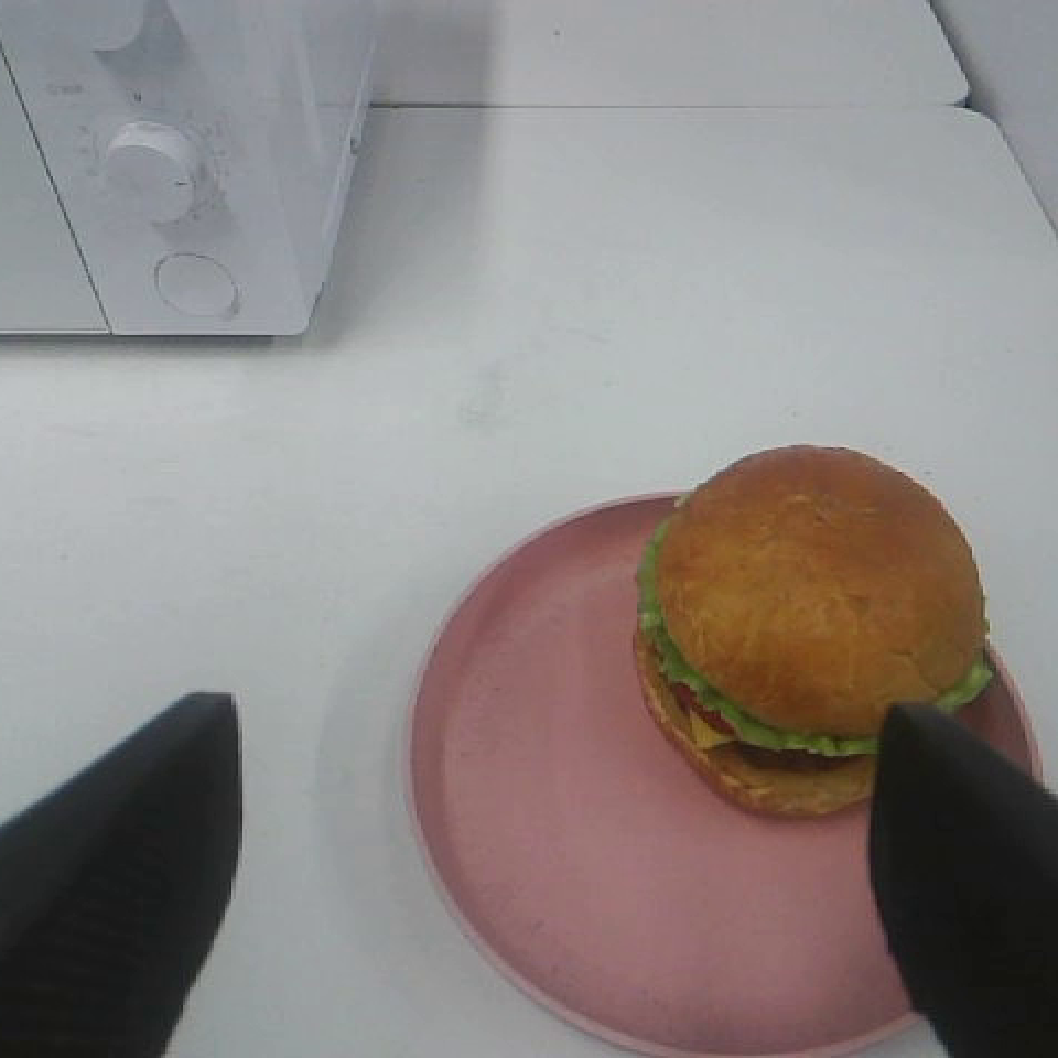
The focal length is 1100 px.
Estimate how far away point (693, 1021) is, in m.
0.33
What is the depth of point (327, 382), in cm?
52.7
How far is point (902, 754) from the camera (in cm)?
11.6
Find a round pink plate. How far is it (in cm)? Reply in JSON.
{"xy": [545, 814], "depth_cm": 37.6}
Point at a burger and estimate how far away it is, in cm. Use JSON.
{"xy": [814, 624], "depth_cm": 32.2}
